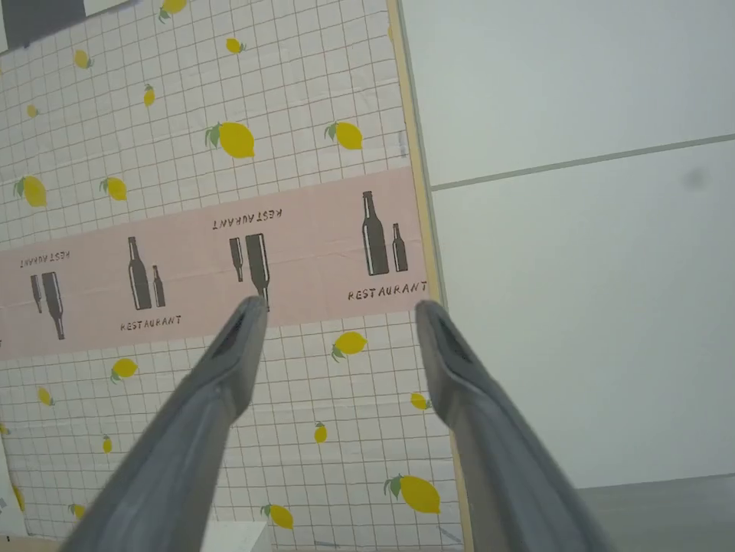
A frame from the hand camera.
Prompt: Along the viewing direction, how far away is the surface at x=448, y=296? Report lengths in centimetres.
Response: about 98.8 centimetres

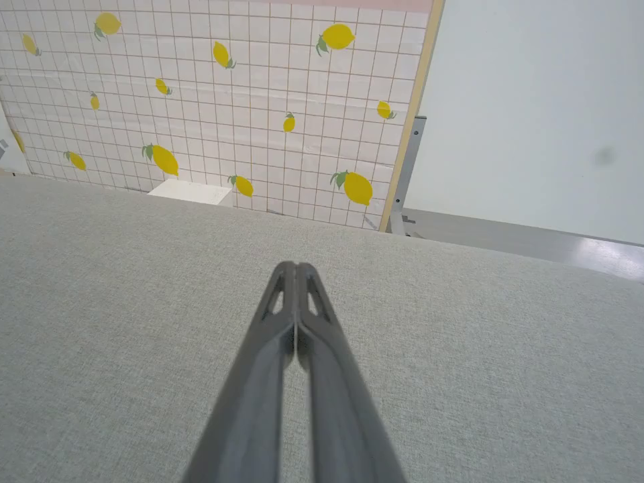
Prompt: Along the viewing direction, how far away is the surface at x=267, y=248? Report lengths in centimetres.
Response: about 37.4 centimetres

